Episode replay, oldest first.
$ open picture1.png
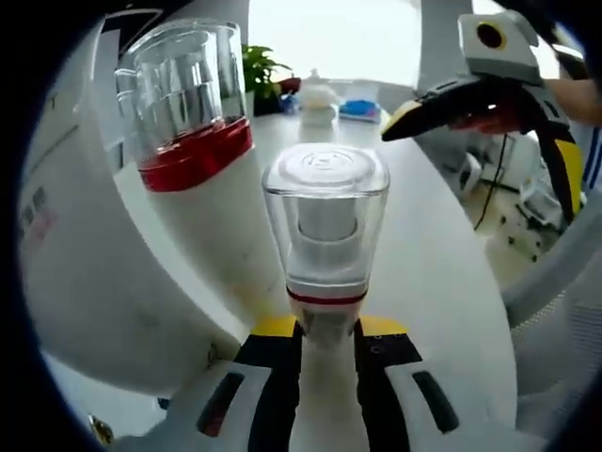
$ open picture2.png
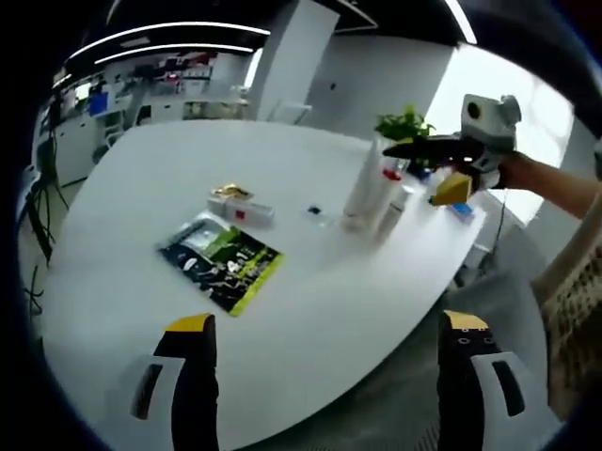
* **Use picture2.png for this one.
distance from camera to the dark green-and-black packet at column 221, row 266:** 23.5 cm.
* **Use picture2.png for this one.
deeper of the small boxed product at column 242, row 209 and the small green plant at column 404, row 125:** The small green plant.
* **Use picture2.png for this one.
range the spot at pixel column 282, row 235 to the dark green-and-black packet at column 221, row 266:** 11.8 cm.
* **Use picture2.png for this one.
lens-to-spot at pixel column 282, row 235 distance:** 32.4 cm.
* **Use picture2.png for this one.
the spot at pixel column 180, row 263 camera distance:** 21.2 cm.
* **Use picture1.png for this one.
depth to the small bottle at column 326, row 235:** 5.2 cm.
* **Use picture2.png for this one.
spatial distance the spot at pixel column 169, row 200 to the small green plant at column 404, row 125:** 110.2 cm.
